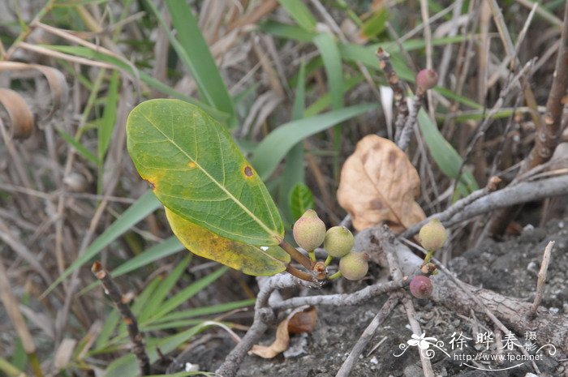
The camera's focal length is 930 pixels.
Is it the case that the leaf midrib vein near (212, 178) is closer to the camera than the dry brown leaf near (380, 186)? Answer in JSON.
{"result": true}
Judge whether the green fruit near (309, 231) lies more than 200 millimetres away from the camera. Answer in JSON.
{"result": true}
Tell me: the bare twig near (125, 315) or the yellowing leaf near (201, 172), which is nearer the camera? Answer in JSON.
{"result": "yellowing leaf"}
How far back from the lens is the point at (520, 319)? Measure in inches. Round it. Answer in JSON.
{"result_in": 11}
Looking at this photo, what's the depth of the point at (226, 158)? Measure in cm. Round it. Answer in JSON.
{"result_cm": 28}
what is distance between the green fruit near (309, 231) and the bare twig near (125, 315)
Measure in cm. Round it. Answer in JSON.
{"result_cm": 10}
